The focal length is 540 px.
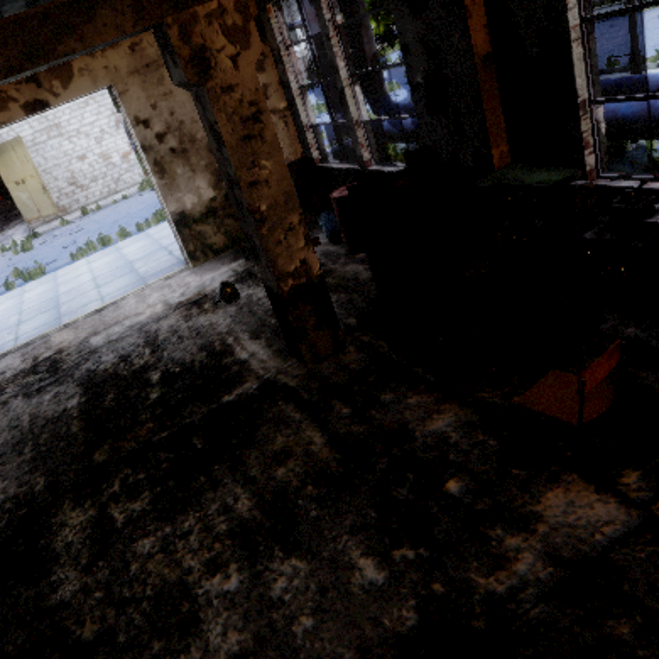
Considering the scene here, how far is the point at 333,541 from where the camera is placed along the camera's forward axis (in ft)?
13.9

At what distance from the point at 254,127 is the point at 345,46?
4.57 meters

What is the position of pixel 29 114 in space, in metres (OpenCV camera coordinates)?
(-5.40, -3.87, 8.75)

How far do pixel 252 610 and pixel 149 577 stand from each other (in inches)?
40.5

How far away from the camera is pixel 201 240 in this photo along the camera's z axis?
11.0m

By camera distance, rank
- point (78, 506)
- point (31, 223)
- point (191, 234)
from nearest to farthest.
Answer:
point (78, 506)
point (191, 234)
point (31, 223)

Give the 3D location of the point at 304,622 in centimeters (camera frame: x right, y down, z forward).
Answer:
(-20, 193, 373)

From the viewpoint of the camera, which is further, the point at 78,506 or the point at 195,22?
the point at 78,506

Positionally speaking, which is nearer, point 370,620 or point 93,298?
point 370,620

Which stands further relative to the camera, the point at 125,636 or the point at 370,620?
the point at 125,636

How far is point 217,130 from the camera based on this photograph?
5.13 m

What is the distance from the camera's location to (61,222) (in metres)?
22.5

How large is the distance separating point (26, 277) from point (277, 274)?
12900 mm

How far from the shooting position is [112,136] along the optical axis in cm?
2589

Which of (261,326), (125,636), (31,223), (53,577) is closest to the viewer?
(125,636)

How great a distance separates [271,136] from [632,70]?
7959 mm

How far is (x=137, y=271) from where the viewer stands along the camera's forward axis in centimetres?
1258

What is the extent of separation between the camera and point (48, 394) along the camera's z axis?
7.80 metres

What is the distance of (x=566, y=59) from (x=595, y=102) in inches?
20.0

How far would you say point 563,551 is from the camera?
3.77 m

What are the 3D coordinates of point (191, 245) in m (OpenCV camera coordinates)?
(-2.96, -1.77, 10.95)

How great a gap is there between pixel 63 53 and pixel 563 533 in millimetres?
5340

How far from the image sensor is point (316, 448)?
17.0 feet
